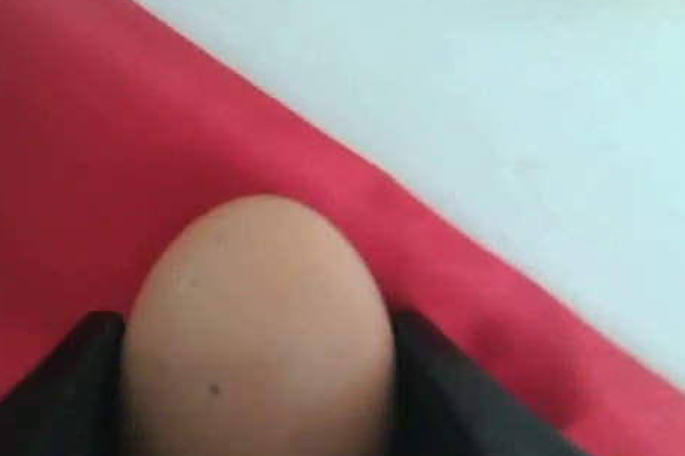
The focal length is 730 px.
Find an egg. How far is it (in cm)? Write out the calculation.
Location: (258, 348)
Opposite edges: (122, 372), (393, 372)
Size in pixels = 393 - 122 = 271 px
Actual size: about 3.8 cm
Distance = focal length * actual size / size in pixels = 730 * 3.8 / 271 = 10.2 cm
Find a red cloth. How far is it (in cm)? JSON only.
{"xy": [67, 129], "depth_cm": 14.6}
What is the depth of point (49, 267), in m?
0.142
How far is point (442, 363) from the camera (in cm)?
9.8
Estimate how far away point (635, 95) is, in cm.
13.1
